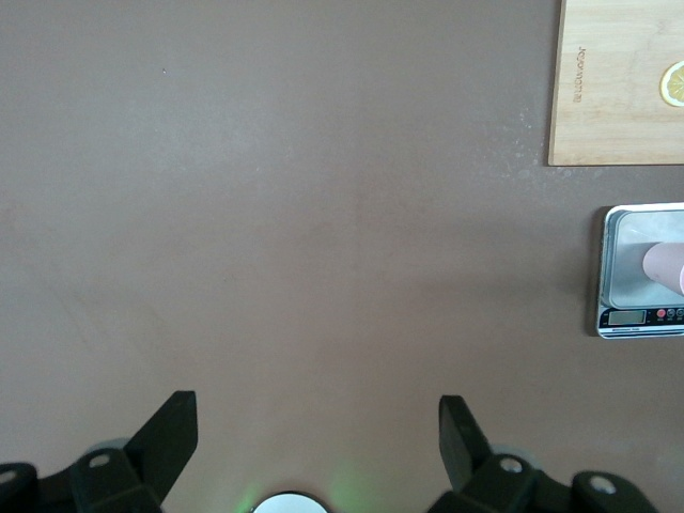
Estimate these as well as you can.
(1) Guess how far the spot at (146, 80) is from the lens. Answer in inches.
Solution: ~22.8 in
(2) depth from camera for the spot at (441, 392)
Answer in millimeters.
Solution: ~677 mm
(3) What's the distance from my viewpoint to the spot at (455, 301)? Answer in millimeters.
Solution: ~643 mm
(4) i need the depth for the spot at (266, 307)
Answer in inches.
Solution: ~25.6 in
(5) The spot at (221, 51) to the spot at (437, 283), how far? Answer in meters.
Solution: ~0.456 m
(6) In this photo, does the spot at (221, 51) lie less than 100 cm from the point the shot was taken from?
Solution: yes
